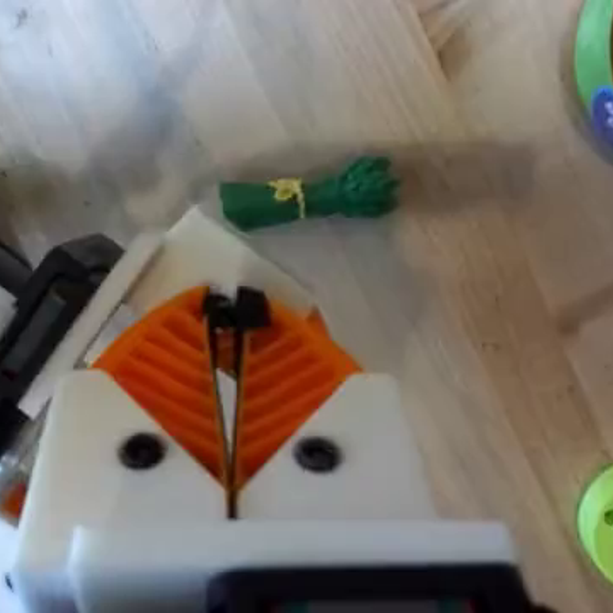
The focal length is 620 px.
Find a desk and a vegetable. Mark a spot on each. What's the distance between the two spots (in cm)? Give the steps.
Desk: pixel (176, 85), depth ≈ 37.2 cm
Vegetable: pixel (314, 193), depth ≈ 35.2 cm
Difference in the image plane ≈ 10.4 cm
Depth difference = 37.2 - 35.2 = 2.0 cm
Straight-line distance = √(difference in the image plane² + depth difference²) = √(10.4² + 2.0²) = 10.6 cm
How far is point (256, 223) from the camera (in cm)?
36.3
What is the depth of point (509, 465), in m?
0.386
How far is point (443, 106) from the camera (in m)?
0.357
